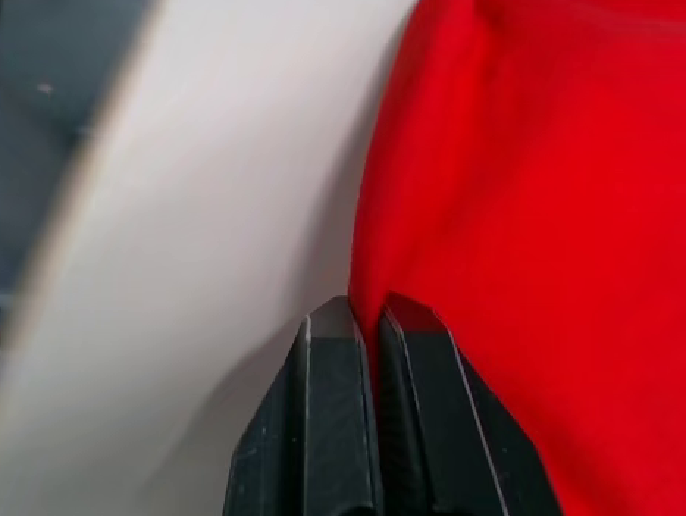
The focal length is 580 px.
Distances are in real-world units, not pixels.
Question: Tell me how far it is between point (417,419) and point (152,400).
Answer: 53 mm

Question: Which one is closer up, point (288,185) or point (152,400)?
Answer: point (152,400)

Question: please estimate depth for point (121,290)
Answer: 106 mm

